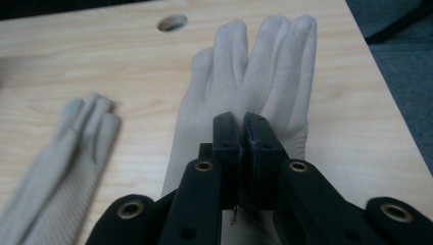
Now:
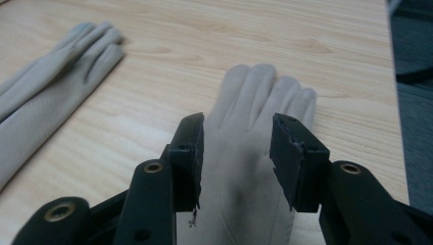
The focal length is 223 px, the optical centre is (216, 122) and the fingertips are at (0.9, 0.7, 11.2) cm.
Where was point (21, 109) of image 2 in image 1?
[44, 216]
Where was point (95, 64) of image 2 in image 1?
[98, 140]
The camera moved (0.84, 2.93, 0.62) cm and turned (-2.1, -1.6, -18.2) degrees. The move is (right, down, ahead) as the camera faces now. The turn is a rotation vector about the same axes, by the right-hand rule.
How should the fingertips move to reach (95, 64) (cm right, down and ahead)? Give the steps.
In image 1: (98, 140)
Lens distortion: small
Without the rotation = (98, 140) rotated by (2.1, 1.6, 18.2) degrees = (107, 95)
Disparity in y = 95 - 64 = 31 px
Pixels from centre = 95 - 122 = -27 px
Depth = (focal length * move down - pixels from centre * move ahead) / disparity = (223 * 2.93 - (-27) * 0.62) / 31 = (653.39 - (-16.74)) / 31 = 670.13 / 31 = 21.6 cm
Right of the camera = (x - centre x) * depth / focal length = (95 - 216) * 21.6 / 223 = -11.7 cm
Down from the camera = (y - centre y) * depth / focal length = (64 - 122) * 21.6 / 223 = -5.6 cm
From the fingertips = (right, down, depth) - fingertips = (-11.7, -5.6, 21.6) - (0.9, 0.7, 11.2) = (-12.6, -6.3, 10.4) cm
Between the fingers? no
